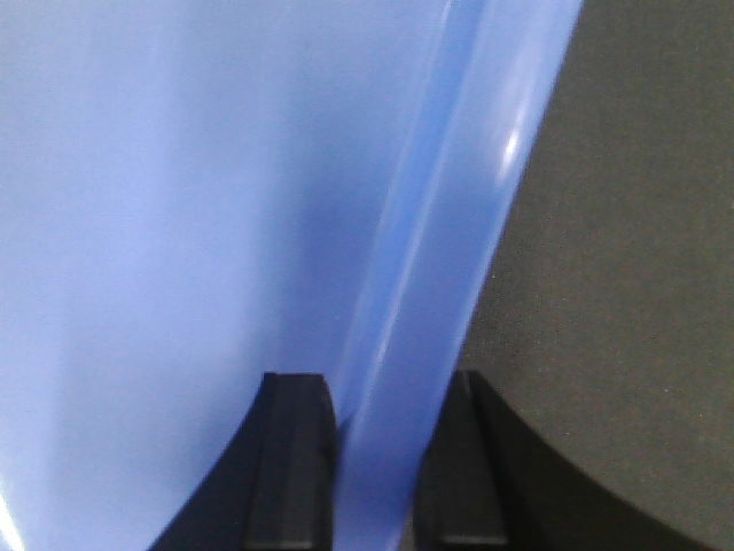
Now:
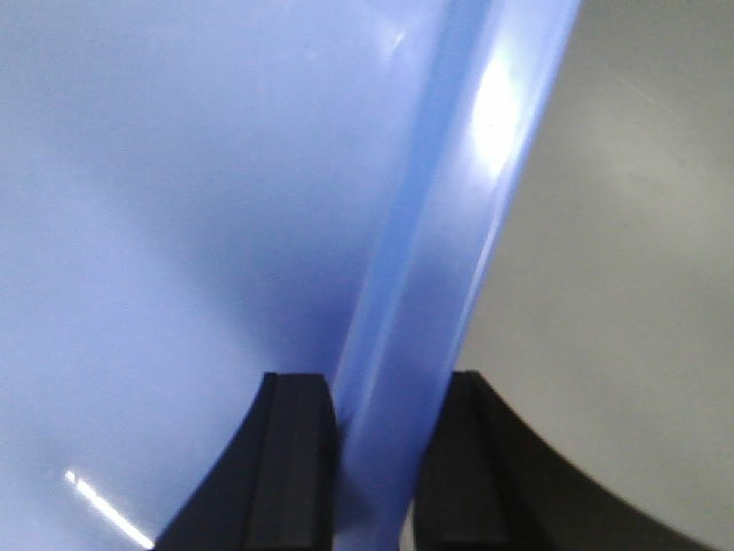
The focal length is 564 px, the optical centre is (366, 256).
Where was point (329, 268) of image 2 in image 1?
[352, 292]
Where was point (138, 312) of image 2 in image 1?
[160, 334]
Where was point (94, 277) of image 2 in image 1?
[117, 298]
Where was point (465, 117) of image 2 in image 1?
[499, 155]
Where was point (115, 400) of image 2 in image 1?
[135, 420]
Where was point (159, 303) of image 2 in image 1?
[182, 325]
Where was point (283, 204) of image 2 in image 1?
[307, 229]
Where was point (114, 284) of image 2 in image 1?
[136, 305]
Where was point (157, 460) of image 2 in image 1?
[176, 481]
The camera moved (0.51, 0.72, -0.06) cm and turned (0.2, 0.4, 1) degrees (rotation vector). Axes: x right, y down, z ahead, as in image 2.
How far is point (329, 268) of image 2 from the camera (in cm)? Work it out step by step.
Same point in image 1: (352, 292)
Lens distortion: small
Without the rotation = (352, 292) rotated by (-0.2, -0.4, -1) degrees = (349, 294)
Shift in y = 294 - 268 = 26 px
Pixels from centre = 294 - 256 = 38 px
Depth = (focal length · move down - pixels from centre · move ahead) / shift = (564 · 0.72 - 38 · (-0.06)) / 26 = (406.08 - (-2.28)) / 26 = 408.36 / 26 = 15.7 cm
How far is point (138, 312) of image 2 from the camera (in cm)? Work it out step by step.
Same point in image 1: (160, 334)
Lens distortion: small
Without the rotation = (160, 334) rotated by (-0.2, -0.4, -1) degrees = (157, 340)
Shift in y = 340 - 312 = 28 px
Pixels from centre = 340 - 256 = 84 px
Depth = (focal length · move down - pixels from centre · move ahead) / shift = (564 · 0.72 - 84 · (-0.06)) / 28 = (406.08 - (-5.04)) / 28 = 411.12 / 28 = 14.7 cm
